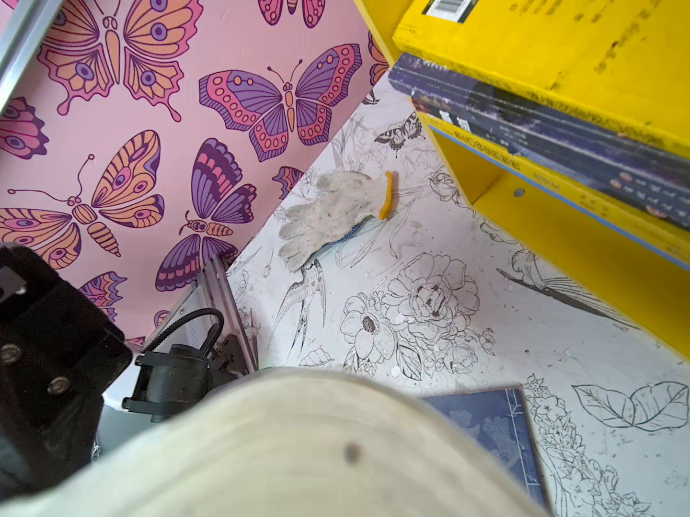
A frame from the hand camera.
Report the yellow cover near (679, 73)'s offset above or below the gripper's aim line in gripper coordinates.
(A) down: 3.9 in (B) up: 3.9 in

(B)

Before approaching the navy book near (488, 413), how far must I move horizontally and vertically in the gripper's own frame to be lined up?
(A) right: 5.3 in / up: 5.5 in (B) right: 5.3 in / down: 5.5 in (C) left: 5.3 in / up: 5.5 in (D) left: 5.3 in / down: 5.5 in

(B)

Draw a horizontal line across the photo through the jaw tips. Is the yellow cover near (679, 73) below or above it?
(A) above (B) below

(A)

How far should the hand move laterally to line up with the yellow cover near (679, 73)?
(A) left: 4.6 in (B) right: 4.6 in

(B)

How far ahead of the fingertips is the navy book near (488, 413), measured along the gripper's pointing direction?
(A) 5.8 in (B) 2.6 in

(A)

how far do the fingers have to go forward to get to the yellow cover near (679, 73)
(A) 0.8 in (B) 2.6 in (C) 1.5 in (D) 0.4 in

(B)

